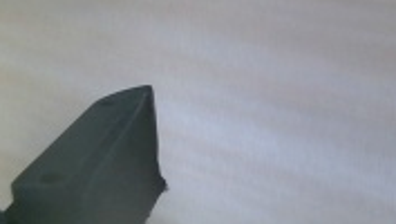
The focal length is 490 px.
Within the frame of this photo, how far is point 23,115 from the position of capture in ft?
0.669

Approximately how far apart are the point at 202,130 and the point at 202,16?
0.049m

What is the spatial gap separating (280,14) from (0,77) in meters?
0.120

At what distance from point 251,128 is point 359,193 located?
0.138 ft

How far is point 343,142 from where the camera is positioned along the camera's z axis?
0.493 ft

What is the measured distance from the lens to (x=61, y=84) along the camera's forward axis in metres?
0.204

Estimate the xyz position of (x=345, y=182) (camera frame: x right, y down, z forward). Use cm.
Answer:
(4.5, 2.2, 14.5)

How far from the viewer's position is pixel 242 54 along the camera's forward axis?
17.8cm

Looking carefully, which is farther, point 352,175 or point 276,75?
point 276,75

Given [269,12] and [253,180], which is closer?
[253,180]

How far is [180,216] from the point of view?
161 mm

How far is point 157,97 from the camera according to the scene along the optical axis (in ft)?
0.600

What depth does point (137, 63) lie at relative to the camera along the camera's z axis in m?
0.194

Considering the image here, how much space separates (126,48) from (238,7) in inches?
1.87

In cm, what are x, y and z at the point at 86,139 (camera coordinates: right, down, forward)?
(-1.7, 0.4, 8.2)

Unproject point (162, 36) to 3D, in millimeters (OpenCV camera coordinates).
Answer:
(-13, -30, 195)

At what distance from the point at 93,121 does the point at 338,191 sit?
0.280ft

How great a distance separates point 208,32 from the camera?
0.615ft

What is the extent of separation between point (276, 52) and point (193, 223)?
0.214ft

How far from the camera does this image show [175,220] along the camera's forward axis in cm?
16.1
